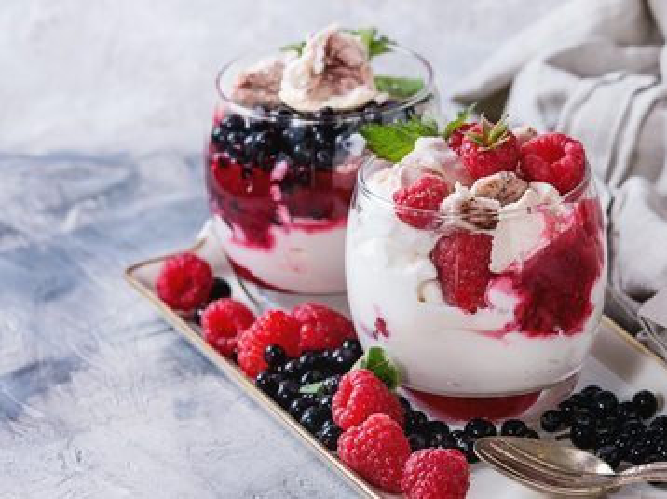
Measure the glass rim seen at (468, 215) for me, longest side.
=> It comes to about 7 centimeters.
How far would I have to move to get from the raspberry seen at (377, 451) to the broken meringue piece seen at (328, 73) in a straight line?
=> Best guess: 17 centimeters.
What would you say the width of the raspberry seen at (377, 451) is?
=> About 2 centimeters.
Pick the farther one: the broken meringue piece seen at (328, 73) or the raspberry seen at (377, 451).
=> The farther one is the broken meringue piece.
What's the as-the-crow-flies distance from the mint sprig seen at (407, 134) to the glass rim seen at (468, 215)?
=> About 5 centimeters.
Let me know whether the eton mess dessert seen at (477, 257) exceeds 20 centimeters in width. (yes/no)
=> no
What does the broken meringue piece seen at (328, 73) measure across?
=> Probably around 4 centimeters.
